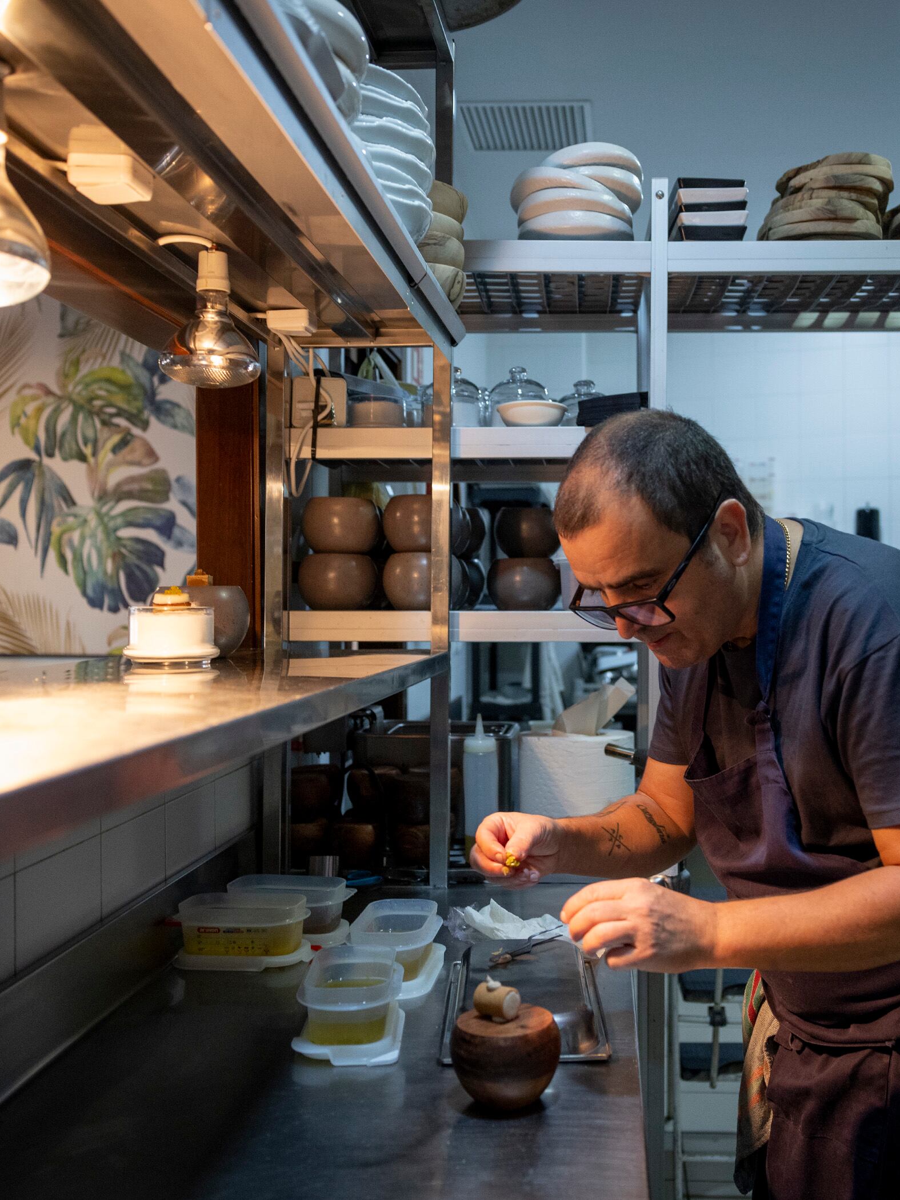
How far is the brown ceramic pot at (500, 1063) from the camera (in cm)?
127.3
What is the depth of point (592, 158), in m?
2.44
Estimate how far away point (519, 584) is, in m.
2.39
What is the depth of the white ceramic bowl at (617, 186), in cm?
243.9
